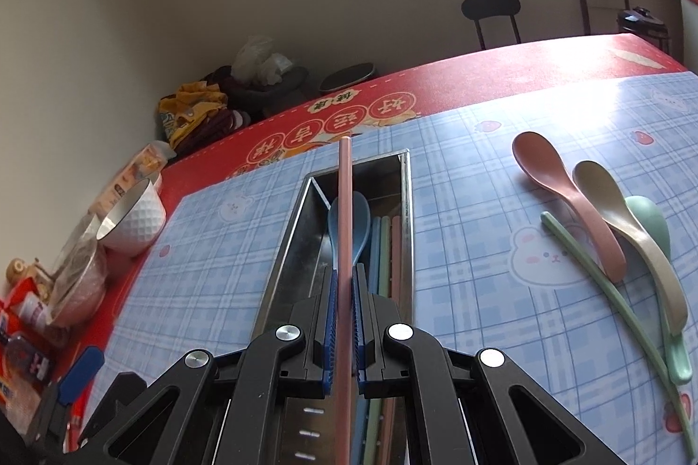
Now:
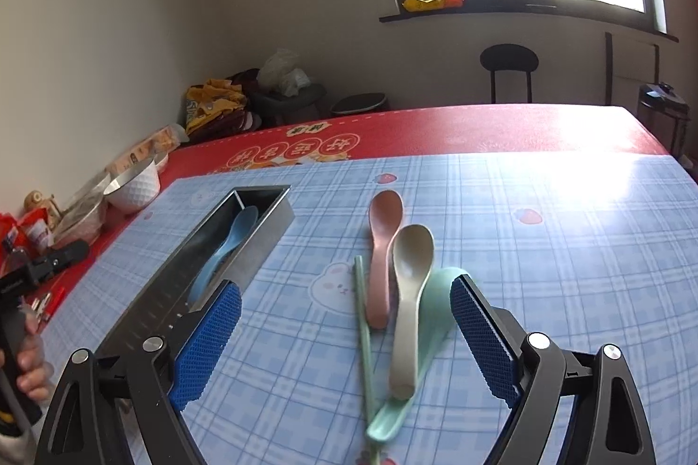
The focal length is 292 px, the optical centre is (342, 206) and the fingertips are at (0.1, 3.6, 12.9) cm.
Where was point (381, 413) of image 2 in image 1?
[674, 356]
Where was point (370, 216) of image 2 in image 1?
[520, 166]
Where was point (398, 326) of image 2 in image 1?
[653, 265]
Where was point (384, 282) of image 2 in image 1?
[606, 229]
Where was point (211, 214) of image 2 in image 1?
[297, 215]
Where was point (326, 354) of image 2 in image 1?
[589, 337]
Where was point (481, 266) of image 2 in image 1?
[645, 190]
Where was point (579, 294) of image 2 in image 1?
out of view
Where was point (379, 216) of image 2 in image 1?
[533, 164]
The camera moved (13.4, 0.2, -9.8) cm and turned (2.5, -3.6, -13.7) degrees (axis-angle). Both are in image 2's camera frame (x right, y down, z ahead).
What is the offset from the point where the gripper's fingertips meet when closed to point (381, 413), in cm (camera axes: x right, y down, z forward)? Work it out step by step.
In image 1: (674, 356)
Lens distortion: too large to triangulate
Depth by eye ≈ 13.7 cm
Right of the camera ≈ 2.3 cm
Down from the camera ≈ 12.0 cm
From the fingertips = (right, down, depth) - fingertips = (2.3, 12.0, 13.7) - (0.1, 3.6, 12.9) = (2.2, 8.4, 0.8) cm
Between the fingers? no
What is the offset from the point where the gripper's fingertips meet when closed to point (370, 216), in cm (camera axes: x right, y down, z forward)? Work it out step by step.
In image 1: (520, 166)
Lens distortion: too large to triangulate
Depth by eye ≈ 29.1 cm
Right of the camera = (x - centre x) · depth / focal length = (370 - 342) · 29.1 / 292 = 2.8 cm
Down from the camera = (y - centre y) · depth / focal length = (216 - 206) · 29.1 / 292 = 1.0 cm
From the fingertips = (right, down, depth) - fingertips = (2.8, 1.0, 29.1) - (0.1, 3.6, 12.9) = (2.7, -2.6, 16.2) cm
Between the fingers? no
